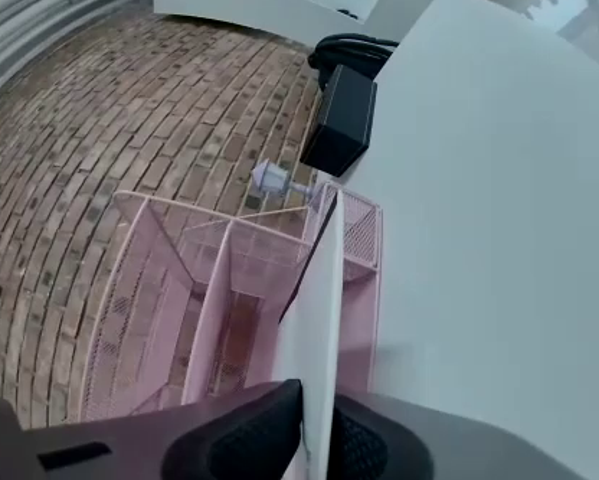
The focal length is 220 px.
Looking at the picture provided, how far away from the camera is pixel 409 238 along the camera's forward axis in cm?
20.2

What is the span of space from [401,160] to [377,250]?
0.407 feet

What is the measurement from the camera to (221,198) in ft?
1.94

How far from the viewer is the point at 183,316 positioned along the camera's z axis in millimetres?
442

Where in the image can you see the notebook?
[317,309]

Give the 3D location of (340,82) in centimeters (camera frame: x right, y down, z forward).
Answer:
(7.9, -31.5, 39.0)

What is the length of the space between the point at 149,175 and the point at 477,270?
72.5 centimetres

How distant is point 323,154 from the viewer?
0.42 metres

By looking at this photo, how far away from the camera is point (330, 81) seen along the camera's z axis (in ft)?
1.39

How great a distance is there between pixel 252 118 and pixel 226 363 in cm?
78.9

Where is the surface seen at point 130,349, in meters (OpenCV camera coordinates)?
(-0.384, 0.232, 0.377)

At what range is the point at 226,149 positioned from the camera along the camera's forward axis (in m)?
0.66

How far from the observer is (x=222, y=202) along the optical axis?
0.59 meters

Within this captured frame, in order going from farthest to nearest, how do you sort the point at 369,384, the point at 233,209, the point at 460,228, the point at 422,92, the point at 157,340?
the point at 233,209
the point at 157,340
the point at 422,92
the point at 369,384
the point at 460,228

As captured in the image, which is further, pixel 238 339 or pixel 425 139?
pixel 238 339

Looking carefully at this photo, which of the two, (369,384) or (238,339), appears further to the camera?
(238,339)

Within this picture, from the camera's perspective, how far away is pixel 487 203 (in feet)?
0.42

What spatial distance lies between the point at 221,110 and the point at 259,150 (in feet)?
0.77
